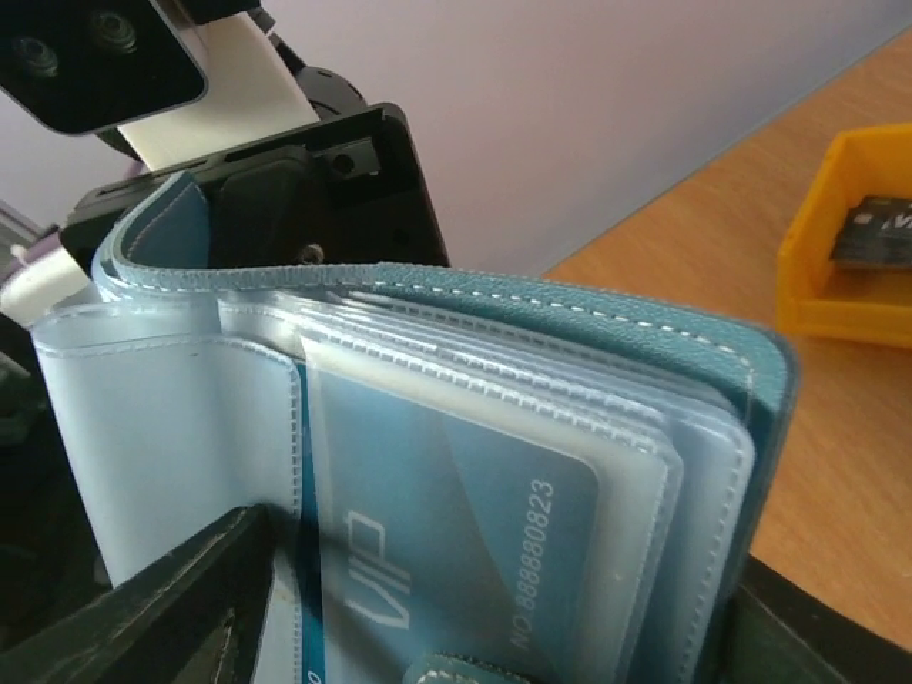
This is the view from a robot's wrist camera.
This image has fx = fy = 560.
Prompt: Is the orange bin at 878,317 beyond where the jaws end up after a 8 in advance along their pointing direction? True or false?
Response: True.

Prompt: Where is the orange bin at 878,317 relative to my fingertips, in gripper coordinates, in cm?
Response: Right 30.5 cm, then down 8.9 cm, then forward 30.0 cm.

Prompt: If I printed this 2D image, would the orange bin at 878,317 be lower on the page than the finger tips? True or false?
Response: False.

